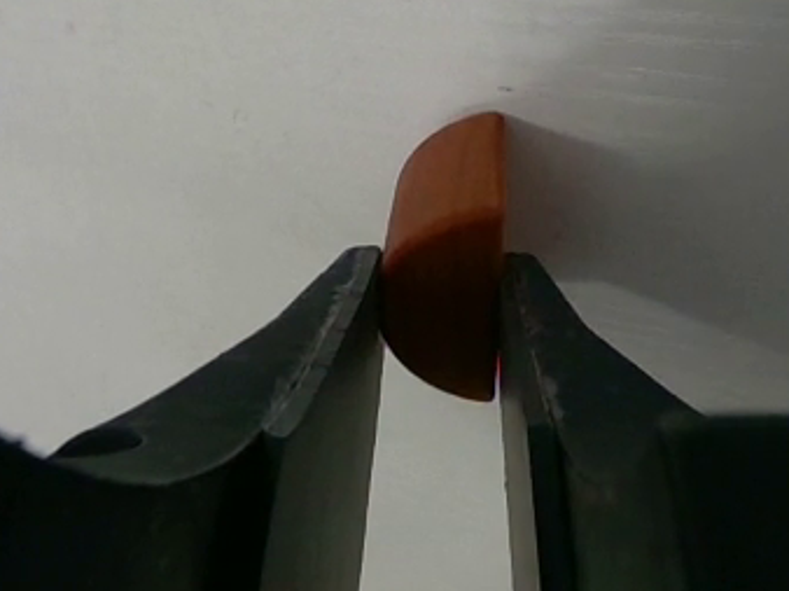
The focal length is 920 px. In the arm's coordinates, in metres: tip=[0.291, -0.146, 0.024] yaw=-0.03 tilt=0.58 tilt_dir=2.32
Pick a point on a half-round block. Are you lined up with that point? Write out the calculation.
Half-round block: pixel (447, 258)
Going straight down, the gripper lands at: (444, 271)
Offset right in the picture: about 0.006 m
Offset up in the picture: about 0.011 m
Picture right, in the arm's axes = (cos(yaw), sin(yaw)) = (cos(-0.03), sin(-0.03)) = (1.000, -0.030)
Picture up, in the arm's axes = (-sin(yaw), cos(yaw)) = (0.030, 1.000)
Move = offset right * picture right + offset up * picture up = 0.006 * (1.000, -0.030) + 0.011 * (0.030, 1.000) = (0.006, 0.011) m
Goal = tip + move = (0.291, -0.146) + (0.006, 0.011) = (0.297, -0.135) m
Length of the move = sqrt(0.006^2 + 0.011^2) = 0.013 m
Lined up (within 0.02 m)? 0.013 < 0.02, so yes
